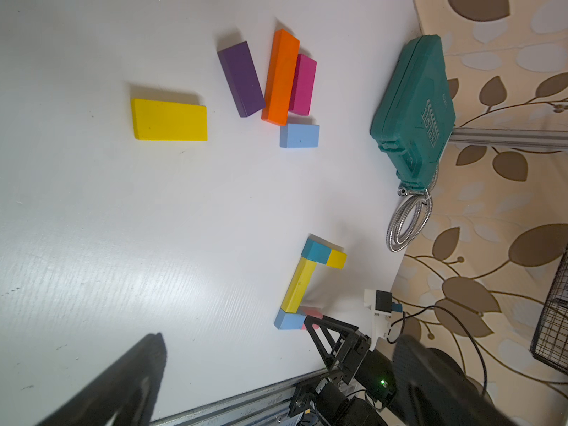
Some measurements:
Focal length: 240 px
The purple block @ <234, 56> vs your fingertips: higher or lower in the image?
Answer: Higher
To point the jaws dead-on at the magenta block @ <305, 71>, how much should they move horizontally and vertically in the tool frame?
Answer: 31 mm right and 100 mm up
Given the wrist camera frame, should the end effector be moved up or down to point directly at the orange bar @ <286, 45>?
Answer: Up
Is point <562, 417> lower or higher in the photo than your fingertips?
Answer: Lower
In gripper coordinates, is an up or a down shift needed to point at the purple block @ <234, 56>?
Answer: Up
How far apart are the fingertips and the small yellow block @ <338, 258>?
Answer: 367 mm
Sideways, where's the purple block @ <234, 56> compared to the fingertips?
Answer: 44 mm left
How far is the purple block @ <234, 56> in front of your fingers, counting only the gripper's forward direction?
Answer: 206 mm
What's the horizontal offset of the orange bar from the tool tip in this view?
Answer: 7 mm right
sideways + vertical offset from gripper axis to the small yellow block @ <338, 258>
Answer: 110 mm right and 185 mm down
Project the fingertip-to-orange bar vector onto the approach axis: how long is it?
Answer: 248 mm
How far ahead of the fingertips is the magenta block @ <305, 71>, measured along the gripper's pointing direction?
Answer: 264 mm
